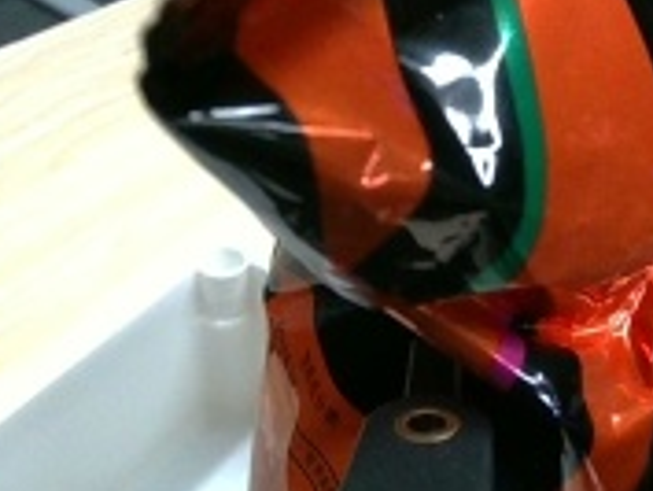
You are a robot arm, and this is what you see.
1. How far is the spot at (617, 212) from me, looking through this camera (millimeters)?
71 mm
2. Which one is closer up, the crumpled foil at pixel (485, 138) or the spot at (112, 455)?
The crumpled foil at pixel (485, 138)
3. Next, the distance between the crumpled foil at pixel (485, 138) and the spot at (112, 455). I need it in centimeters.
26.9 cm
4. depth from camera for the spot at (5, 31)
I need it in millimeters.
1875 mm
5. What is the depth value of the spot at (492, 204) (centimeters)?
6.6 cm
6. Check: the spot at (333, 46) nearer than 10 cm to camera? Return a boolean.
True
